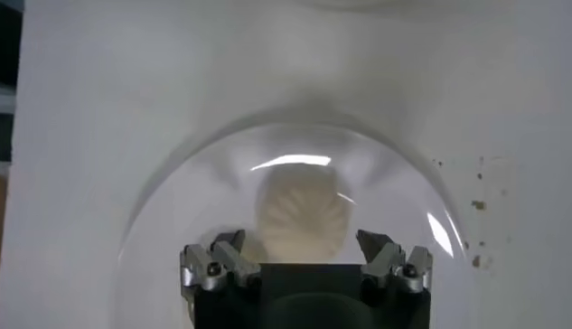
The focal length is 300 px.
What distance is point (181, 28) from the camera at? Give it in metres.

Approx. 0.282 metres

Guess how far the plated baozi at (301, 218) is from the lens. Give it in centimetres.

Approx. 27.8 centimetres

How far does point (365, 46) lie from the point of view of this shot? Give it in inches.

Approx. 11.5 inches

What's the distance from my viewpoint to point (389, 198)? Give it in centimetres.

Approx. 28.1 centimetres

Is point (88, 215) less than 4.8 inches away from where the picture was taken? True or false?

False

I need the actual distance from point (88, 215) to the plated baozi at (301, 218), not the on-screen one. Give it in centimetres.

Approx. 19.5 centimetres

